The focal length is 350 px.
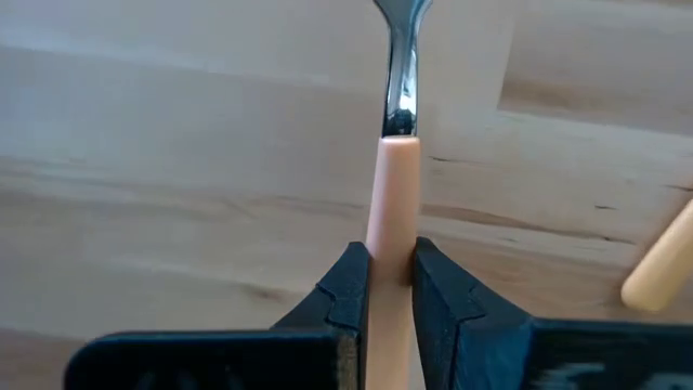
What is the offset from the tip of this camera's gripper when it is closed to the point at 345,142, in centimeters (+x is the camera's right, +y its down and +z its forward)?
(-1.3, -4.1, 3.6)

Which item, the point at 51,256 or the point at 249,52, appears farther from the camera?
the point at 51,256

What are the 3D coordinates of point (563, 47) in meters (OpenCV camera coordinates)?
(0.080, -0.056, 0.131)

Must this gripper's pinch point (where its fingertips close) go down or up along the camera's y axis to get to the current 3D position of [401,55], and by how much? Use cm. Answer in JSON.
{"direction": "up", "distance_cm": 5.7}

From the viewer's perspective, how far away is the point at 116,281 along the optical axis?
167 millimetres

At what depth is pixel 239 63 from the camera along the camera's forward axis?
140 mm

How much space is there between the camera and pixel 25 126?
0.152 metres

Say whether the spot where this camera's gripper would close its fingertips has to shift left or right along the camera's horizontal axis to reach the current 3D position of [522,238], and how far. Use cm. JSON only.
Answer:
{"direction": "right", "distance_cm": 6.2}

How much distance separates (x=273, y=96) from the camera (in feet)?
0.468

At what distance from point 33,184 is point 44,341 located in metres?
0.083

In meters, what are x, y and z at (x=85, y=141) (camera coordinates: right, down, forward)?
(-0.117, -0.024, 0.152)

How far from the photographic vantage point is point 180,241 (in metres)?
0.160

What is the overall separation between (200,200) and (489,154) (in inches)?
4.92

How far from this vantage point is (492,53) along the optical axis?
13.3 centimetres

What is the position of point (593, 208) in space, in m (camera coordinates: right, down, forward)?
(0.100, 0.005, 0.144)

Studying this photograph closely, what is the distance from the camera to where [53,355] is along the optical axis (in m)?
0.179

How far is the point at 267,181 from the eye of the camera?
0.495 feet

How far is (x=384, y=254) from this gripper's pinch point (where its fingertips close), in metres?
0.011

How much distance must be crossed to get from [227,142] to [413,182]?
8.8 cm

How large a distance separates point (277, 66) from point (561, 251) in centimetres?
14.1

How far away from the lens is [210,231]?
15.8 cm

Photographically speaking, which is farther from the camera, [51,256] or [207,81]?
[51,256]

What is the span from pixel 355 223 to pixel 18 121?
0.505 feet

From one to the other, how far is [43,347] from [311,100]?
187mm
